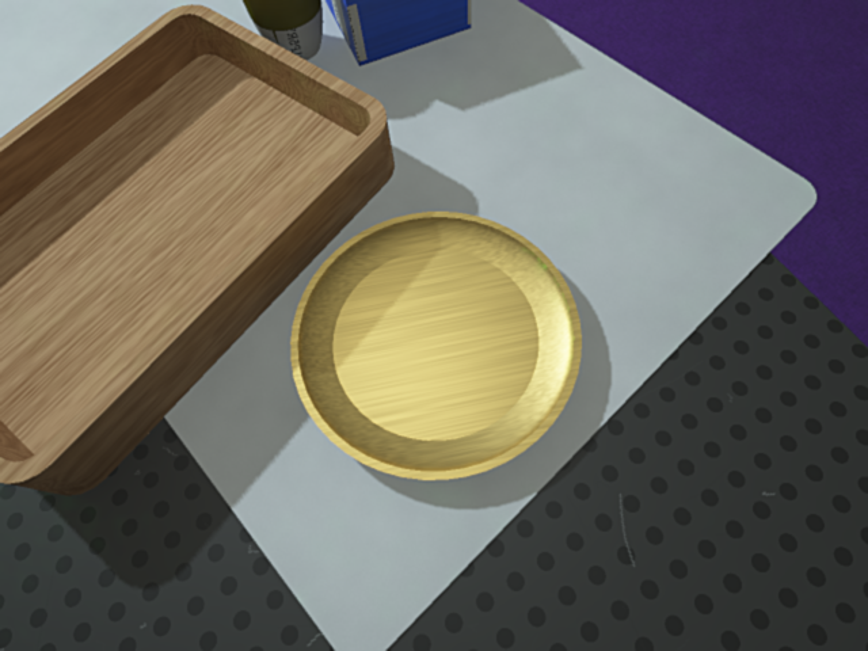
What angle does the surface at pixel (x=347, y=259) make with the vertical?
~58°
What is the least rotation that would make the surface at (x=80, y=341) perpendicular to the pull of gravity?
~0°
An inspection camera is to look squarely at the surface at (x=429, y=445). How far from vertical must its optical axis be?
~19°
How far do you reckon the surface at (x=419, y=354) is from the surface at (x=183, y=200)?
~17cm
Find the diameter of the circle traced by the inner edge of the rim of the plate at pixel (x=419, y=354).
~14cm
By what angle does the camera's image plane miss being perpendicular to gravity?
~25°
